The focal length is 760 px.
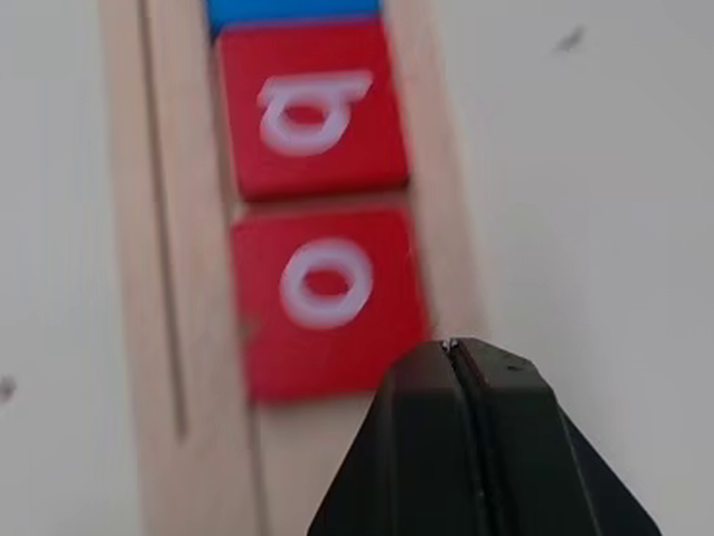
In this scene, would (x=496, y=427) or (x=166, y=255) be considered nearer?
(x=496, y=427)

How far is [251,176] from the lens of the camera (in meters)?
0.12

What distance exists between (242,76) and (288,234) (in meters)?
0.03

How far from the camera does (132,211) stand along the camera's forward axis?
0.12 meters

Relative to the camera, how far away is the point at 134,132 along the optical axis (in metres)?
0.12

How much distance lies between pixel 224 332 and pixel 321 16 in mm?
52

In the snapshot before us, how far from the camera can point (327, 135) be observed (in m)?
0.12

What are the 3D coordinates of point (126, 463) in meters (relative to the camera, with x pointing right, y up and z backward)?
(-0.035, -0.030, -0.115)

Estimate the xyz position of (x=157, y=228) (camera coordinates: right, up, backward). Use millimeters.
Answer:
(-31, 6, -118)

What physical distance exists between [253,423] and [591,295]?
0.201 ft

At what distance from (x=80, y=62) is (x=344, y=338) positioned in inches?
2.52

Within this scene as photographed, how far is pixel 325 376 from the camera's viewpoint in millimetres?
111

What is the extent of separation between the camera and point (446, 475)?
0.218 ft

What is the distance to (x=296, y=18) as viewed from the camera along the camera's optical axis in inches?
4.80

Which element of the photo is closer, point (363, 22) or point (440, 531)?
point (440, 531)

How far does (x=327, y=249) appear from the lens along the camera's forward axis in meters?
0.12

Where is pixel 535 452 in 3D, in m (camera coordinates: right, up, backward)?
(0.016, -0.017, -0.068)

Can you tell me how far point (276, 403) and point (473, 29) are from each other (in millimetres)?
75

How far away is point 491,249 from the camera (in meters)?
0.13

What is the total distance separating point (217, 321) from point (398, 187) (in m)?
0.04
